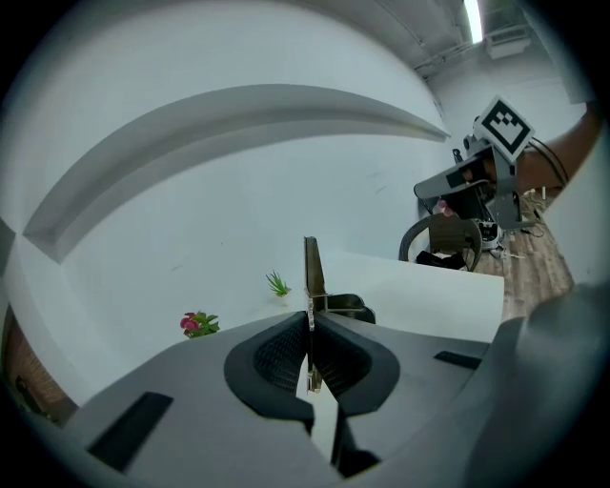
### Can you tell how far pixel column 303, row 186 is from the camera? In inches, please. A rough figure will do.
Around 24 in.

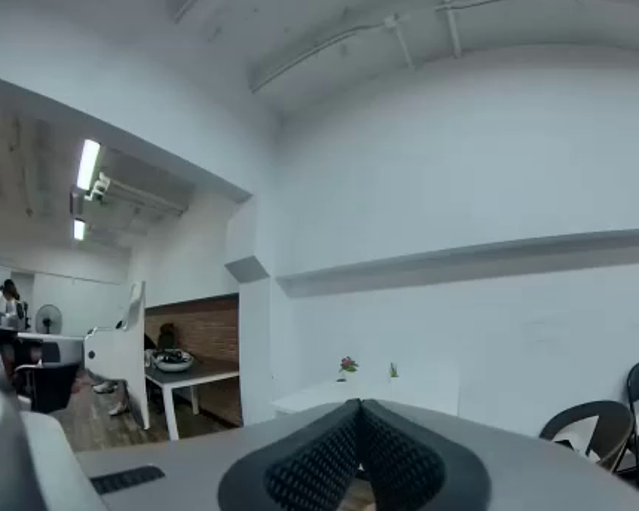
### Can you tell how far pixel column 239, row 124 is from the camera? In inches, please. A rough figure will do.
Around 75 in.

